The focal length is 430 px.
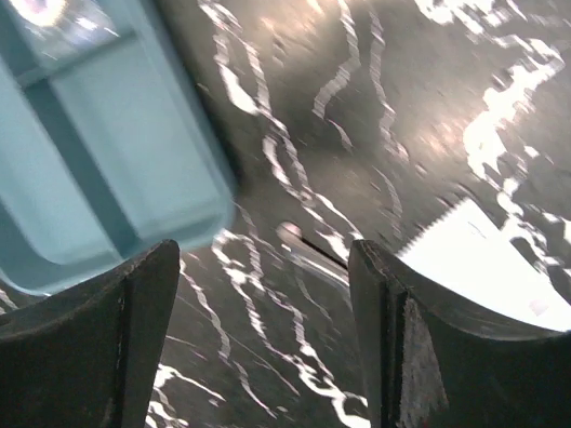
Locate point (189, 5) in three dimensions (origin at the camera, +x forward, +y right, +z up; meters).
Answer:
(0.201, -0.046, 0.100)

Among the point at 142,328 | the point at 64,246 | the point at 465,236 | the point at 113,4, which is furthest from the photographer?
the point at 64,246

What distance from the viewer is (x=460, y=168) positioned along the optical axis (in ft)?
0.704

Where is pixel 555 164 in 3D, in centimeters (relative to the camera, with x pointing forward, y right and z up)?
(20.7, 13.3, 2.4)

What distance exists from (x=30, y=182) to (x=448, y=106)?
0.238 m

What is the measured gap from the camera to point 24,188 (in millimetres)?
255

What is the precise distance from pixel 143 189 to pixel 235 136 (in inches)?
2.53

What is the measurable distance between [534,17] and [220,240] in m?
0.193

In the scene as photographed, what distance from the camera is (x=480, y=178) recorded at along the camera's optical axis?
0.215 meters

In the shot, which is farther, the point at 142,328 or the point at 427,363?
the point at 142,328

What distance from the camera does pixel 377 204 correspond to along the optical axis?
22.9 cm

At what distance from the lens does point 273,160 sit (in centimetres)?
22.7

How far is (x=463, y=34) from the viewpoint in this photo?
7.45 inches

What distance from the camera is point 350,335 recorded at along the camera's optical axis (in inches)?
10.53

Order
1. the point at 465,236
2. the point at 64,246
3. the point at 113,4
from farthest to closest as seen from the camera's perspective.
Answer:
the point at 64,246 > the point at 465,236 > the point at 113,4

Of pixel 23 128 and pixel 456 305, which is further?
pixel 23 128

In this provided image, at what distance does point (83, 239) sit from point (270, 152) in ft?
0.434

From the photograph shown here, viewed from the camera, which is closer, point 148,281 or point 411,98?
point 148,281

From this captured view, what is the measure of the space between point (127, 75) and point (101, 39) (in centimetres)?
2.1

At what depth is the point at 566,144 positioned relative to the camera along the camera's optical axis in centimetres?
20.3

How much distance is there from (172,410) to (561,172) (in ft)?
0.977

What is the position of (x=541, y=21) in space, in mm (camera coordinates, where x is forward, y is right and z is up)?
(183, 113, 85)

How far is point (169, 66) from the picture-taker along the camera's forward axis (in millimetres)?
187
